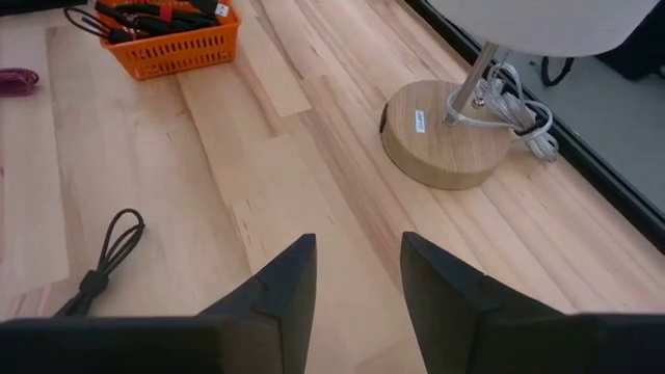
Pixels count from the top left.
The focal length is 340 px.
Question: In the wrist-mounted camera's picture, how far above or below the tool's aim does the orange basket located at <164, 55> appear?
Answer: 0.065 metres up

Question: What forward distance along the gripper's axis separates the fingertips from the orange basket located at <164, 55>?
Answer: about 0.323 metres

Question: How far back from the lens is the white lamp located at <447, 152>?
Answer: about 0.349 metres

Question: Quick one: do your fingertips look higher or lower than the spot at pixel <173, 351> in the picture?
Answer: higher

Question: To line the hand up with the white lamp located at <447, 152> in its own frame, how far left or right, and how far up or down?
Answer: 0.111 metres right, 0.031 metres down

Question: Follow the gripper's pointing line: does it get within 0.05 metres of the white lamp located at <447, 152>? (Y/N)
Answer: N

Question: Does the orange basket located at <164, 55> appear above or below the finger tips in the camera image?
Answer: above

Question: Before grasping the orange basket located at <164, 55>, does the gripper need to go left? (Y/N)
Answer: Y

